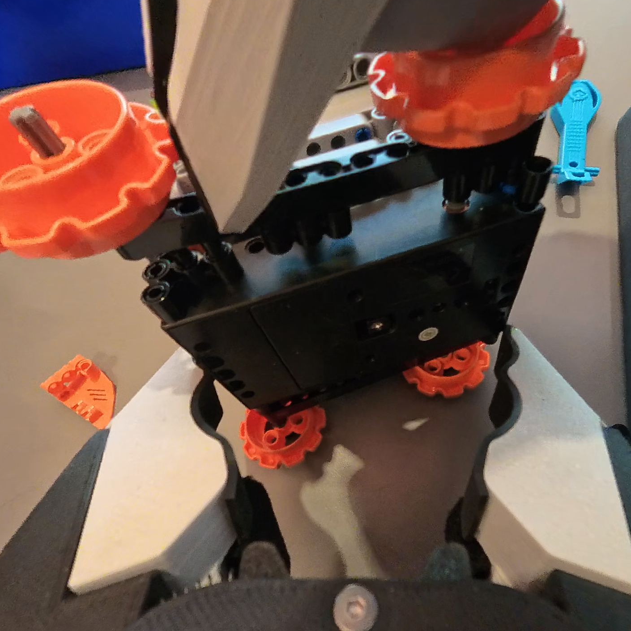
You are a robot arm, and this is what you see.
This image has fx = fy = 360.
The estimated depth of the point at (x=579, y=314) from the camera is 162mm.
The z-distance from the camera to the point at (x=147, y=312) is 229mm.
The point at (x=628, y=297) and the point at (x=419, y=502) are 137mm apart.
